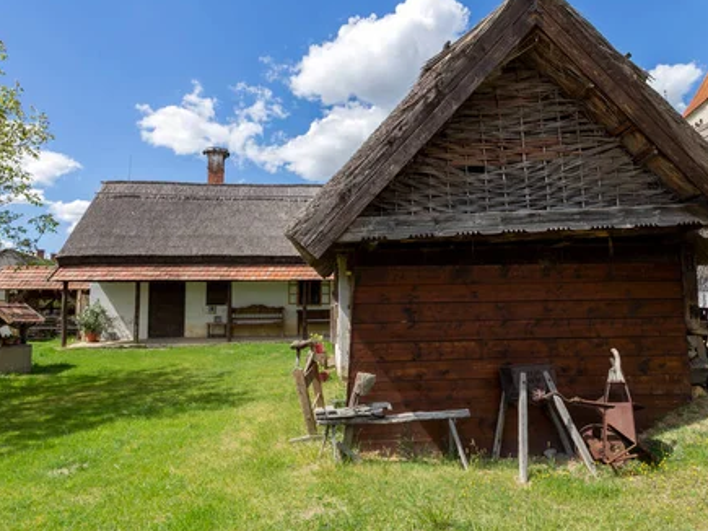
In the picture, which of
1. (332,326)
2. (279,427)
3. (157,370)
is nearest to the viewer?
(279,427)

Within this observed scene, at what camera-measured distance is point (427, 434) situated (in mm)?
4842

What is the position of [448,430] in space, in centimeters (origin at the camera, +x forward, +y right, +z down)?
(488, 98, 173)

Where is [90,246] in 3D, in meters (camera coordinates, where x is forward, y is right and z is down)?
(17.15, -10.07, -0.72)

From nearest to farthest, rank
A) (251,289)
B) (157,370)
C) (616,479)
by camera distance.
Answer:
1. (616,479)
2. (157,370)
3. (251,289)

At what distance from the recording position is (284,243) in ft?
59.8

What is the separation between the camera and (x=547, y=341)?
16.4ft

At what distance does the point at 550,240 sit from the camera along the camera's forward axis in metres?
5.10

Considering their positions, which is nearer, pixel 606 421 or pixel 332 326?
pixel 606 421

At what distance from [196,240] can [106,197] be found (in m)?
5.33

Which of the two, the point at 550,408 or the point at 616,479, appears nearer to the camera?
the point at 616,479

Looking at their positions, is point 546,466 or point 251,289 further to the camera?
point 251,289

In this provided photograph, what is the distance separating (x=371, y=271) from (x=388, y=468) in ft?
6.32

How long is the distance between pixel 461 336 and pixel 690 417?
2.51 m

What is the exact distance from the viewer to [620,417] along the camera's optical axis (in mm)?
4308

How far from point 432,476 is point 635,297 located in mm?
2952

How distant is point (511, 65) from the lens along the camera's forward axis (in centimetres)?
499

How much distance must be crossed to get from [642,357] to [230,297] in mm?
14251

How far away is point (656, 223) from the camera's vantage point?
4.60 meters

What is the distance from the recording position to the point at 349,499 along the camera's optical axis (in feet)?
12.1

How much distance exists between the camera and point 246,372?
10.7 metres

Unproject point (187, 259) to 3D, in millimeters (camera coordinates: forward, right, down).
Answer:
(17376, -6386, -229)

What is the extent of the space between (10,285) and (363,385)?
18807 mm
